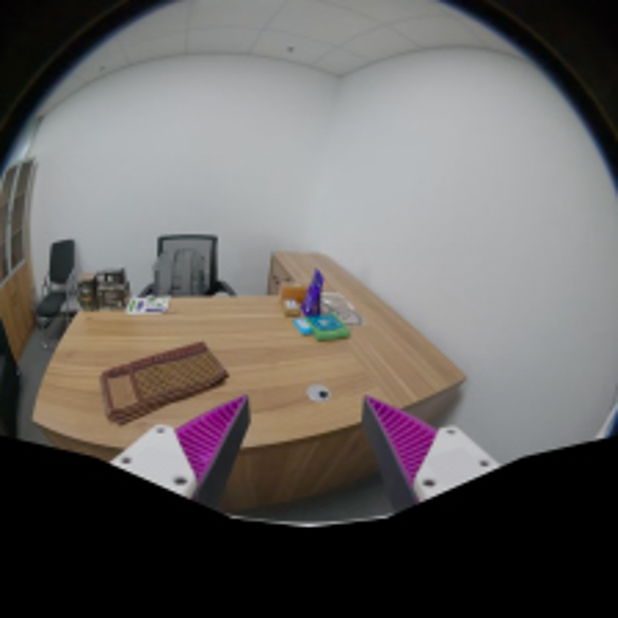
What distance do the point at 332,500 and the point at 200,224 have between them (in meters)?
2.19

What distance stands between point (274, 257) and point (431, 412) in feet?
4.71

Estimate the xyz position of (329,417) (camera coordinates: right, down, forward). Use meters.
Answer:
(0.053, 0.286, 0.583)

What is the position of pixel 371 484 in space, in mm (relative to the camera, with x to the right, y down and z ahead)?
(367, 1048, 1113)

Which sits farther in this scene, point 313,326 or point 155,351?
point 313,326

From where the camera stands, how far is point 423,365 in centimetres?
86.7

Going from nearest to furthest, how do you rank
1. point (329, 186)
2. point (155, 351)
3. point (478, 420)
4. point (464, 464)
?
point (464, 464) < point (155, 351) < point (478, 420) < point (329, 186)

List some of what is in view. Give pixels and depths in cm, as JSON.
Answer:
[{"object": "wooden desk", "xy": [263, 373], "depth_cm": 68.1}, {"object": "purple bottle", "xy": [315, 293], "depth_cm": 97.5}, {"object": "teal tray", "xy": [329, 324], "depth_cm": 96.1}, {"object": "brown towel", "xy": [164, 379], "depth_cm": 53.9}, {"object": "small round grommet", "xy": [318, 393], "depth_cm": 65.7}]

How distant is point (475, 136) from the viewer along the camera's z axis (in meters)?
0.67

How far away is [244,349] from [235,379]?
141 millimetres

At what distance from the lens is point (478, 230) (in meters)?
0.81

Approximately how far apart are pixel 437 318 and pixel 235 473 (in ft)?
3.54

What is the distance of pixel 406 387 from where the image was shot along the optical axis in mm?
737

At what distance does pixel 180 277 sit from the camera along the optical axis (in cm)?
126.1

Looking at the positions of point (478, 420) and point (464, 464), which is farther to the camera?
point (478, 420)

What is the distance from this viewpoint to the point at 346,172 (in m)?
1.66

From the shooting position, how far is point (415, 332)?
110.1 centimetres

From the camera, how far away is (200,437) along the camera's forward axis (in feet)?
0.32
